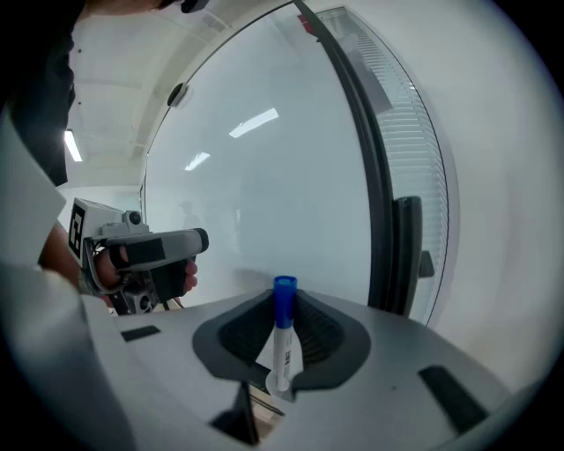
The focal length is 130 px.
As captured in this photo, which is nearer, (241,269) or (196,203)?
(241,269)

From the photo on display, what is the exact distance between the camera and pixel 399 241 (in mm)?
85

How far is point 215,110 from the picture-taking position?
20.9cm

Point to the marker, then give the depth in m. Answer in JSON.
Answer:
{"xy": [283, 333], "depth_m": 0.100}

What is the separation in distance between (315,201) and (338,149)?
0.187 feet

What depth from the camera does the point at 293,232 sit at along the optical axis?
0.498ft

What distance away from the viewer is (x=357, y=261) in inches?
4.61

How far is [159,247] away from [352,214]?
0.177 meters

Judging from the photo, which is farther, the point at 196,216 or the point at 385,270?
the point at 196,216

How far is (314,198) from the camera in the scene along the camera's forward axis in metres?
0.135

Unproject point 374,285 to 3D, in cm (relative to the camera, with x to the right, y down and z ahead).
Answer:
(8.8, 6.0, 10.6)

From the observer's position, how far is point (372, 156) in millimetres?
96

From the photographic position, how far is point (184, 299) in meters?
0.389

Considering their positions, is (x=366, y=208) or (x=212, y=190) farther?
(x=212, y=190)

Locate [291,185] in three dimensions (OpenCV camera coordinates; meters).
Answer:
(0.009, -0.043, 0.147)

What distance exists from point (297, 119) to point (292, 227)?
129 mm

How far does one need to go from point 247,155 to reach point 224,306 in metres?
0.183

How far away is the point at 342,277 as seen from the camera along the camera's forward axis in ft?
0.416
